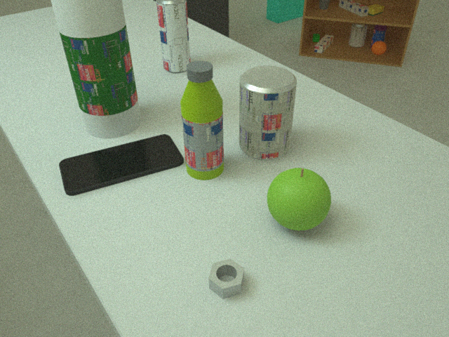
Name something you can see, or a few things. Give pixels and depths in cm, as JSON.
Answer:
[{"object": "bottle", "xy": [202, 123], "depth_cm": 48.8}, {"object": "nut", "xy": [223, 271], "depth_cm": 41.9}]

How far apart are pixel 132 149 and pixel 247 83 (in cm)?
19.0

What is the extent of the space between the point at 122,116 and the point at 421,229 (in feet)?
1.398

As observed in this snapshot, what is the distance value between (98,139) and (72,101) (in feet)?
0.451

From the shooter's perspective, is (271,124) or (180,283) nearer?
(180,283)

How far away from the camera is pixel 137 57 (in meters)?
0.852

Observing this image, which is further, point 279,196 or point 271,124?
point 271,124

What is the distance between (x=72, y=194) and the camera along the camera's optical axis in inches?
20.43

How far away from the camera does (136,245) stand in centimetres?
45.7

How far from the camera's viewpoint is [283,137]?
55.6 cm

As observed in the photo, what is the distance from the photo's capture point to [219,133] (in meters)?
0.511

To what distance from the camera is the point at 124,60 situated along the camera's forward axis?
0.571 metres

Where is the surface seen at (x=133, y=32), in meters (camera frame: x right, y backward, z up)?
(-0.212, -0.965, 0.317)

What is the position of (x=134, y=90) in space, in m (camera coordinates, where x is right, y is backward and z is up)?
(-0.134, -0.613, 0.116)

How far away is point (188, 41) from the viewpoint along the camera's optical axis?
0.770 meters

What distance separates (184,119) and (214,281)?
7.80 inches

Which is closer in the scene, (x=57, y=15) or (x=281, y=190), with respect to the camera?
(x=281, y=190)

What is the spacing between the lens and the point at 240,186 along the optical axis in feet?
1.747
